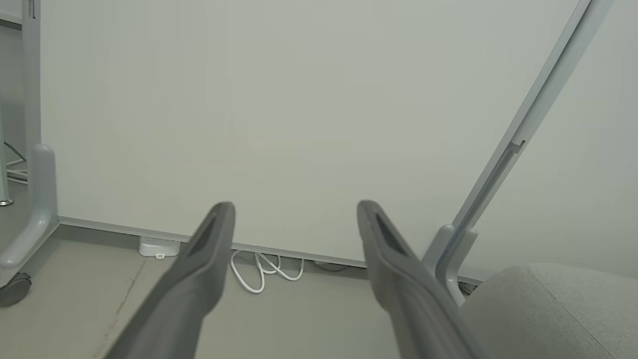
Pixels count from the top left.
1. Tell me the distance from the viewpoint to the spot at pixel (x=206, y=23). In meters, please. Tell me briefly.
The spot at pixel (x=206, y=23) has a depth from the camera of 0.572 m.
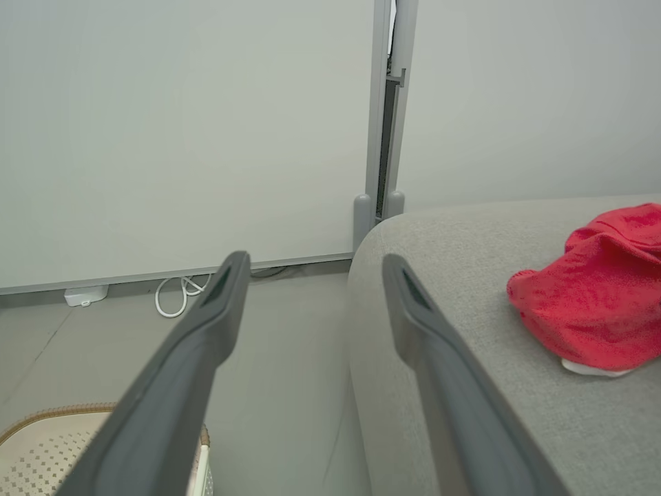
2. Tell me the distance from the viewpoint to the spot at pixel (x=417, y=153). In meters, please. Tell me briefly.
The spot at pixel (x=417, y=153) has a depth from the camera of 0.739 m.
